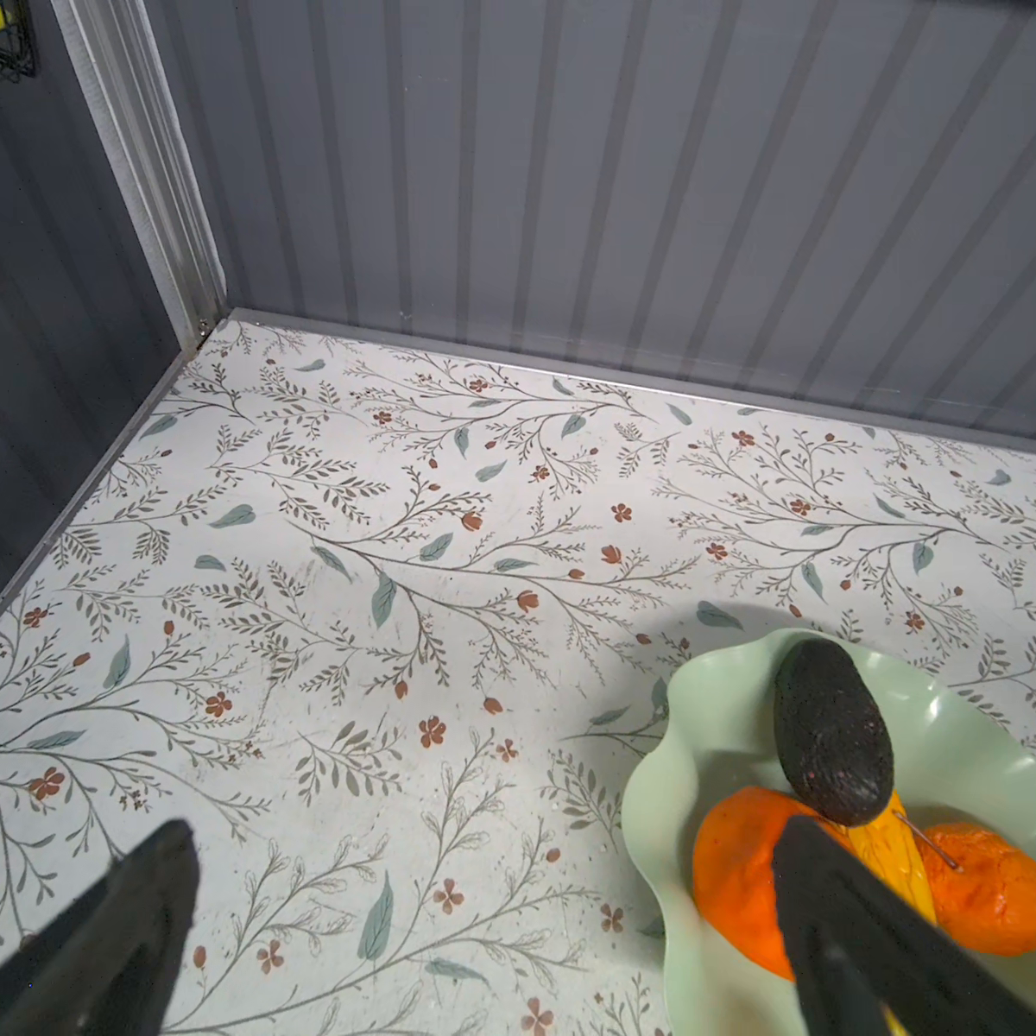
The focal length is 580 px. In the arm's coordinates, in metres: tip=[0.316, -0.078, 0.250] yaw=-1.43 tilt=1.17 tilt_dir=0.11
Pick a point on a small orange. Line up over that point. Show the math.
Small orange: at (997, 904)
Going straight down, the gripper lands at: (449, 980)
Gap right in the image ≈ 0.242 m
Gap up in the image ≈ 0.019 m
Image right, in the arm's axes = (cos(yaw), sin(yaw)) = (cos(-1.43), sin(-1.43)) = (0.140, -0.990)
Image up, in the arm's axes = (-sin(yaw), cos(yaw)) = (0.990, 0.140)
Move = gap right * image right + gap up * image up = 0.242 * (0.140, -0.990) + 0.019 * (0.990, 0.140) = (0.053, -0.237) m
Target = tip + move = (0.316, -0.078) + (0.053, -0.237) = (0.369, -0.315) m
Distance to move = sqrt(0.053^2 + (-0.237)^2) = 0.243 m
Lined up before moving (within 0.02 m)? 0.243 >= 0.02, so no
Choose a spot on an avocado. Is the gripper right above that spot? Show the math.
Avocado: at (830, 728)
Going straight down, the gripper lands at: (449, 980)
Gap right in the image ≈ 0.174 m
Gap up in the image ≈ 0.081 m
Image right, in the arm's axes = (cos(yaw), sin(yaw)) = (cos(-1.43), sin(-1.43)) = (0.140, -0.990)
Image up, in the arm's axes = (-sin(yaw), cos(yaw)) = (0.990, 0.140)
Move = gap right * image right + gap up * image up = 0.174 * (0.140, -0.990) + 0.081 * (0.990, 0.140) = (0.105, -0.161) m
Target = tip + move = (0.316, -0.078) + (0.105, -0.161) = (0.421, -0.239) m
Distance to move = sqrt(0.105^2 + (-0.161)^2) = 0.192 m
Lined up (within 0.02 m)? 0.192 >= 0.02, so no
